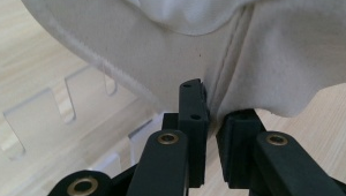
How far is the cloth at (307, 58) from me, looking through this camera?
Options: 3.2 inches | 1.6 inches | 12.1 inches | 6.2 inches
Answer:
3.2 inches
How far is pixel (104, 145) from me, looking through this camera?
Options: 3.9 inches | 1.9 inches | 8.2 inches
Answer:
8.2 inches
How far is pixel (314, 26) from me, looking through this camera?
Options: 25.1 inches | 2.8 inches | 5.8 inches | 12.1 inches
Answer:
2.8 inches
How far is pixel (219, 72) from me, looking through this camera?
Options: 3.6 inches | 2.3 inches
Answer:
3.6 inches
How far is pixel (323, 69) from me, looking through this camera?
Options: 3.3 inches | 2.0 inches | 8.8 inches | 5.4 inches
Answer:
3.3 inches
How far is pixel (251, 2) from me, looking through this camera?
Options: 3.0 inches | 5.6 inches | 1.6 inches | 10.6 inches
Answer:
3.0 inches
